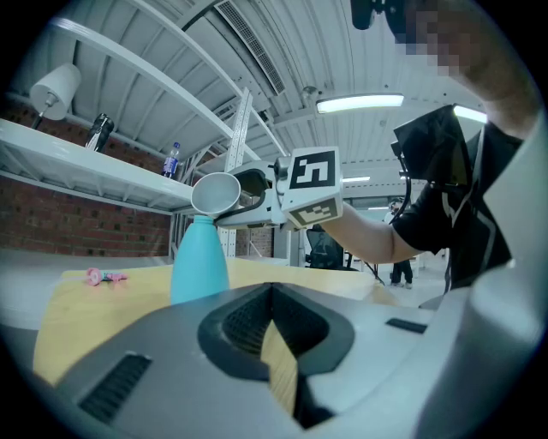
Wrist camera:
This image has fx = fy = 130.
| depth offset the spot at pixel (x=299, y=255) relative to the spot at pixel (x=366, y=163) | -25.2 in |
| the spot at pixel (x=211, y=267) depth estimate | 5.5 in |
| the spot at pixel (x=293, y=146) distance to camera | 106.1 in |
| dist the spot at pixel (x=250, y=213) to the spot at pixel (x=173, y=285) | 5.5 in |
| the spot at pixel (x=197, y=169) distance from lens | 40.7 in |
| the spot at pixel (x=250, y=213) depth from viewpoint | 7.3 in |
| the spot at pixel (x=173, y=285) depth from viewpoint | 4.8 in |
